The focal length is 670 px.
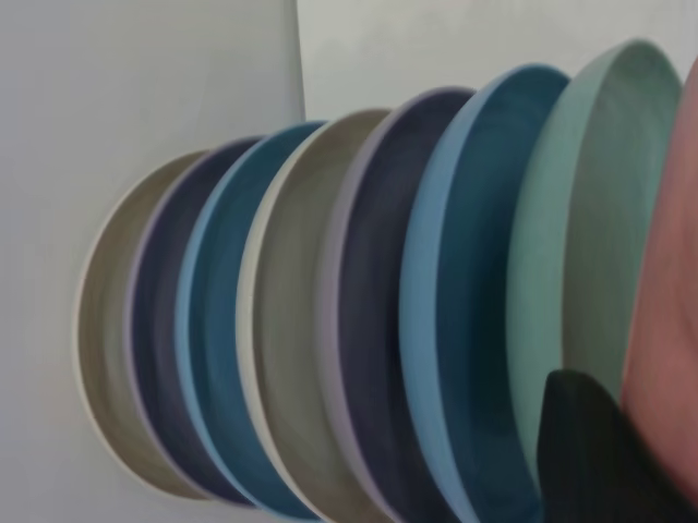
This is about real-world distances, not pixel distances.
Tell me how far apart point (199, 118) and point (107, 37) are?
81mm

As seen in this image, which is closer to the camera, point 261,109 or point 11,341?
point 11,341

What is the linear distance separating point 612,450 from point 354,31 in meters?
0.421

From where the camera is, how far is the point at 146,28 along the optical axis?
1.568ft

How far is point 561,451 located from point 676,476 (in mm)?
19

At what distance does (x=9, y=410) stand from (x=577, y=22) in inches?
15.64

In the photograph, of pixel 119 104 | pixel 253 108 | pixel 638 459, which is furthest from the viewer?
pixel 253 108

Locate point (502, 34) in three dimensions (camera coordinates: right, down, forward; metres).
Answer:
(0.087, -0.140, 0.400)

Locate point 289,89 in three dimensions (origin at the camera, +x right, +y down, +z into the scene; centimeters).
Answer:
(-5.6, -15.0, 55.9)

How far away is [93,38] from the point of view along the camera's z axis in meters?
0.450

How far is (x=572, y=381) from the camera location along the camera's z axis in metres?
0.121

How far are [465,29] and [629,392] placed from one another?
0.350 m

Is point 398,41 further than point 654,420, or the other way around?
point 398,41

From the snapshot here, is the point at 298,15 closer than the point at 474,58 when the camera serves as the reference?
No

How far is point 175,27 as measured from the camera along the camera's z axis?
1.619ft

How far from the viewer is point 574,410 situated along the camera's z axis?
0.361 ft

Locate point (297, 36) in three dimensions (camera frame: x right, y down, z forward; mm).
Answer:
(-47, -184, 529)

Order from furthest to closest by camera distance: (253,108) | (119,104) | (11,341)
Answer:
1. (253,108)
2. (119,104)
3. (11,341)

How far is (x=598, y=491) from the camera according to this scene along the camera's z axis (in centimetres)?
8.9

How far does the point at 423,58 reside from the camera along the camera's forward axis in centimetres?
43.6

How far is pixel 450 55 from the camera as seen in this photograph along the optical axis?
423mm

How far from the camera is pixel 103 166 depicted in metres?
0.449

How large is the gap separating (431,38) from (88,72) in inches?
8.90
